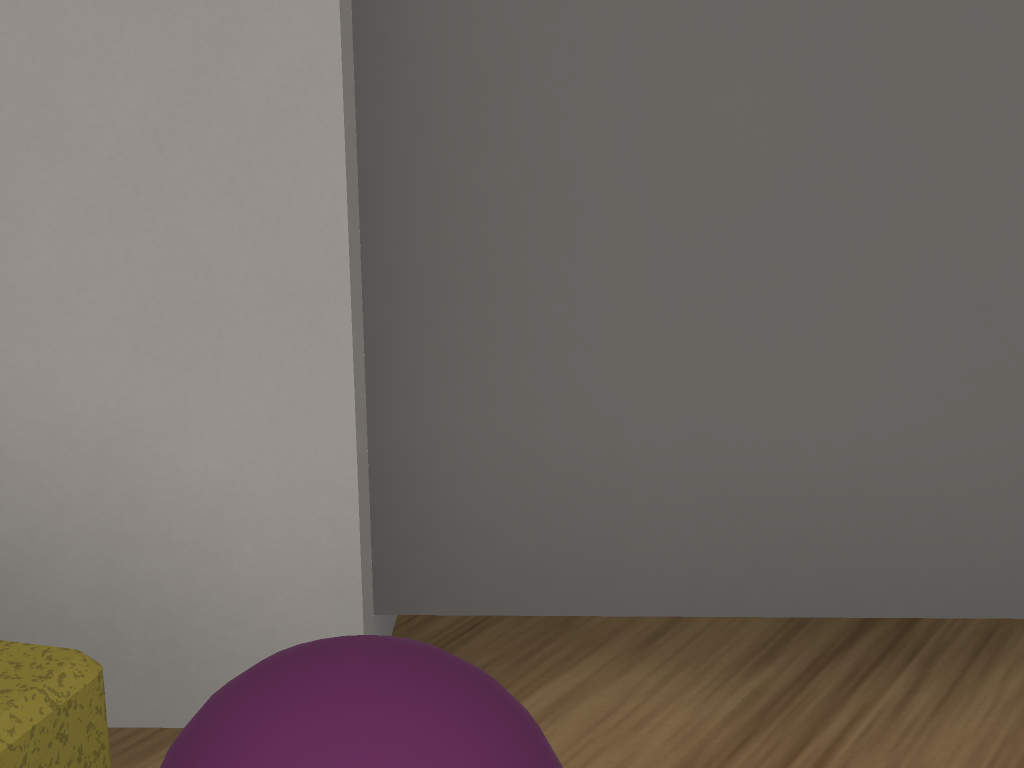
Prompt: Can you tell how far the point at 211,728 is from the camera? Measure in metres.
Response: 0.121 metres.

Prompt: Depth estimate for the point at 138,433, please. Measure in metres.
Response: 0.186 metres.

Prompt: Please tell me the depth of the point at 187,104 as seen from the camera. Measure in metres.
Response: 0.176 metres.

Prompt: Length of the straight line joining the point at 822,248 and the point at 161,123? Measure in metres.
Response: 0.088 metres.

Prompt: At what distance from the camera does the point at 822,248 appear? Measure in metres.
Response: 0.193 metres.

